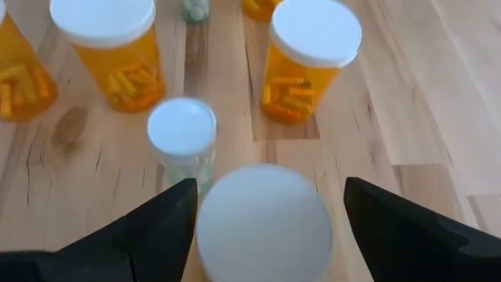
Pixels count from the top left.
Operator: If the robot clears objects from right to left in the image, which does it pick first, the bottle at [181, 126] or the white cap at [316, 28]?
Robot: The white cap.
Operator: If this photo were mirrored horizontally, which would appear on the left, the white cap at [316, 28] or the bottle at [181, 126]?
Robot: The white cap.
